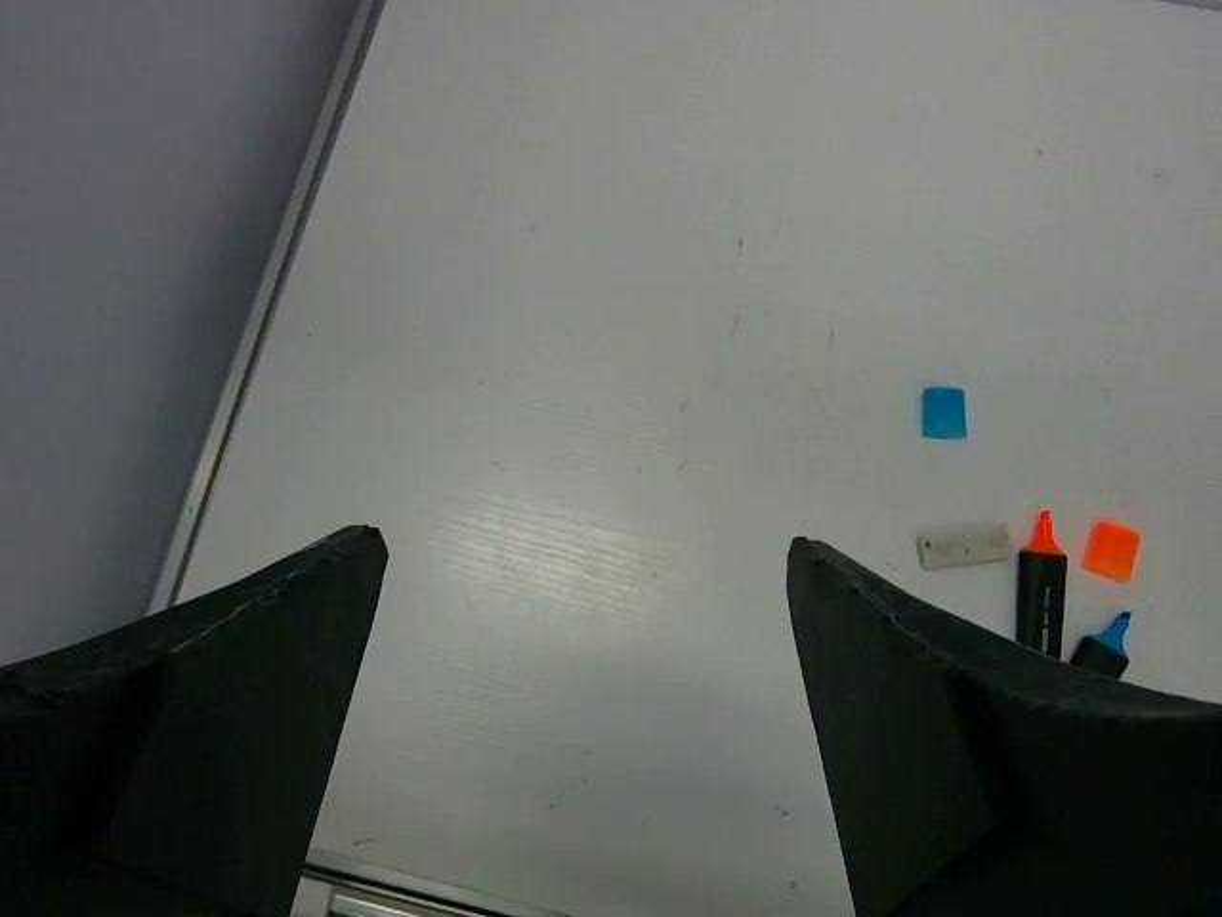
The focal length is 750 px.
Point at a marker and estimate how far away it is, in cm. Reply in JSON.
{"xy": [1041, 562], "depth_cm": 44.8}
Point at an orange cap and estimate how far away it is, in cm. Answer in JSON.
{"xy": [1114, 543], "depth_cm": 45.9}
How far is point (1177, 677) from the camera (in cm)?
44.6
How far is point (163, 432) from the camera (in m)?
0.49
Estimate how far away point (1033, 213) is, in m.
0.51
